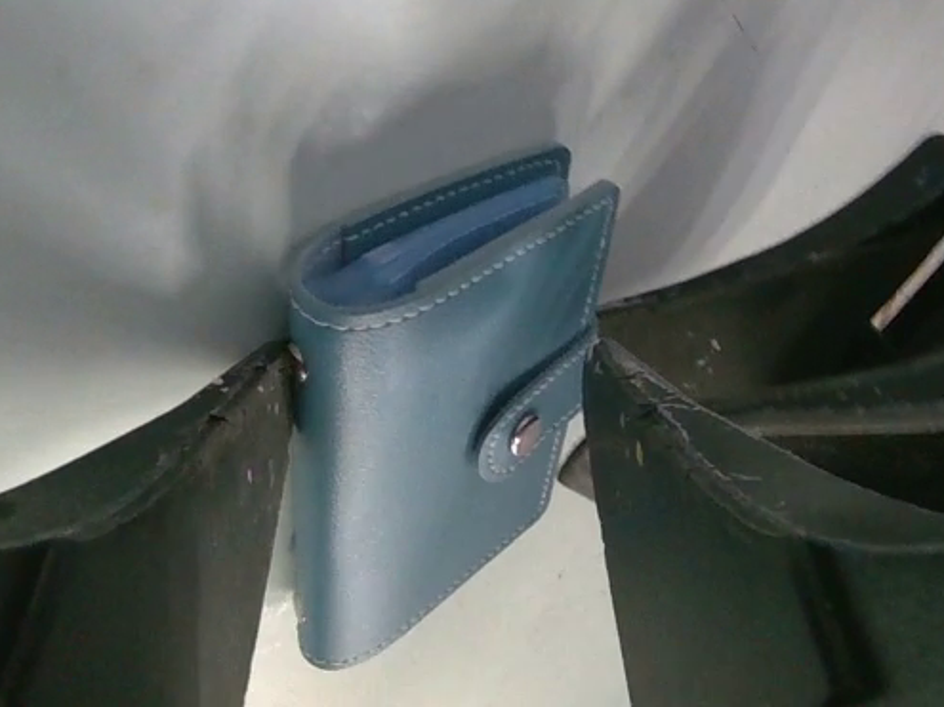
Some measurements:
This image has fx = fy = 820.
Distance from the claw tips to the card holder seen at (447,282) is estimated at 1.6 cm.
